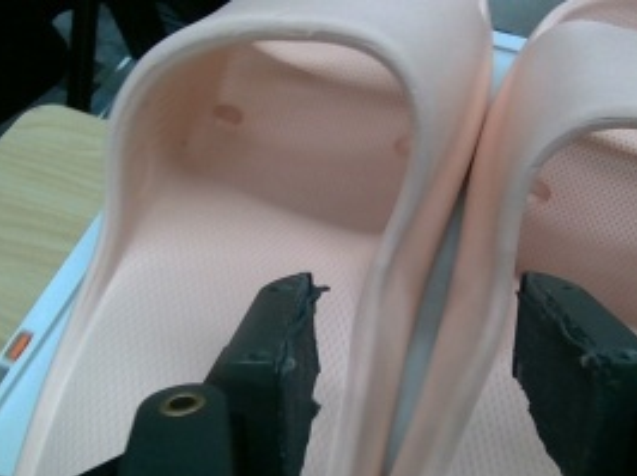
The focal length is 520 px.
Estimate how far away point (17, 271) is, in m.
0.371
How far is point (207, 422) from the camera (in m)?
0.065
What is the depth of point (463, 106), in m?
0.160
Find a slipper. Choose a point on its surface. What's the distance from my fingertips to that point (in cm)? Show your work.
Where the fingertips would meet: at (416, 317), depth ≈ 11.2 cm
Slipper: at (295, 120), depth ≈ 18.1 cm
Ahead = object depth - fingertip depth = 18.1 - 11.2 = 6.9 cm
Right of the fingertips ≈ -3.6 cm
Down from the fingertips ≈ -6.4 cm
Distance = √(ahead² + right² + down²) = √(6.9² + (-3.6)² + (-6.4)²) = 10.1 cm
